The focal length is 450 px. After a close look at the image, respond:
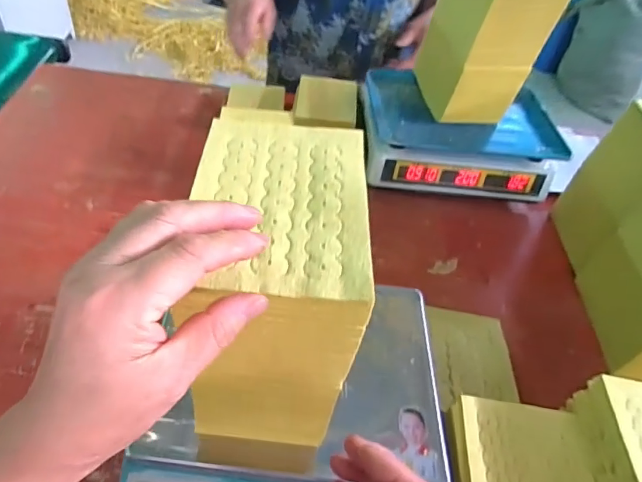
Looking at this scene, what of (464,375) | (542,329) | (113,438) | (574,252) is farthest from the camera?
(574,252)

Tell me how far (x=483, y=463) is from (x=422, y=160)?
0.50m

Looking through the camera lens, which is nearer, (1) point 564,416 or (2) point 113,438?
(2) point 113,438

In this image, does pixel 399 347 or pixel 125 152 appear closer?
pixel 399 347

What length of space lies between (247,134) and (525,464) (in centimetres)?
39.1

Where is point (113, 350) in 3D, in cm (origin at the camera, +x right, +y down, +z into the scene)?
(-8.6, 4.6, 17.6)

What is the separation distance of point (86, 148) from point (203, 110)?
0.824 ft

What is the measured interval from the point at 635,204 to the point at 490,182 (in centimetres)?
21.4

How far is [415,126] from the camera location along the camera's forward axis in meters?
0.81

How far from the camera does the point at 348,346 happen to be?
0.29 meters

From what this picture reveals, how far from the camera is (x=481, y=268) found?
2.415 ft

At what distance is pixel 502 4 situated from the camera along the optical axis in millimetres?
670

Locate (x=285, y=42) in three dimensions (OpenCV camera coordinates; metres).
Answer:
(-0.090, -0.480, 1.095)

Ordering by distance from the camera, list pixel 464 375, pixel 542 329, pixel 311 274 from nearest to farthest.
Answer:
pixel 311 274
pixel 464 375
pixel 542 329

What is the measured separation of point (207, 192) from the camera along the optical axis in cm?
29.6

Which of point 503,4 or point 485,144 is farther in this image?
point 485,144

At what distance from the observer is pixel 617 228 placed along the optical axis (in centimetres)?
67.7

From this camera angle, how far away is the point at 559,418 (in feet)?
1.58

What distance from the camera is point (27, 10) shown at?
2085mm

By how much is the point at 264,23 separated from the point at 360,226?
2.143 feet

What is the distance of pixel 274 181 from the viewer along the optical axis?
311mm

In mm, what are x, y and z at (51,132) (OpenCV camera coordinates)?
(-498, -200, 780)

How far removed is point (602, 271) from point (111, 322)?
27.78 inches
